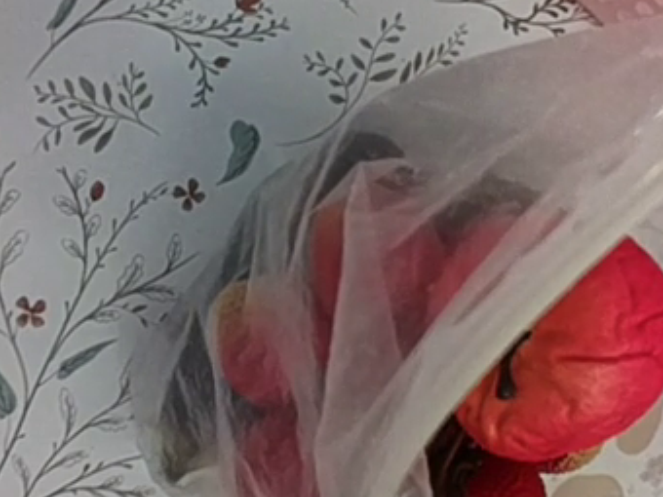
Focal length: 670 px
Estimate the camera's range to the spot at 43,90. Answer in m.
0.255
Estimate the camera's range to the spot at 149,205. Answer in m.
0.266
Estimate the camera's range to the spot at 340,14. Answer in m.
0.281
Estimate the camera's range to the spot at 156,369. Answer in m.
0.267
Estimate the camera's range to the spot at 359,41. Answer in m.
0.283
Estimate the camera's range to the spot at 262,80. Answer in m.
0.274
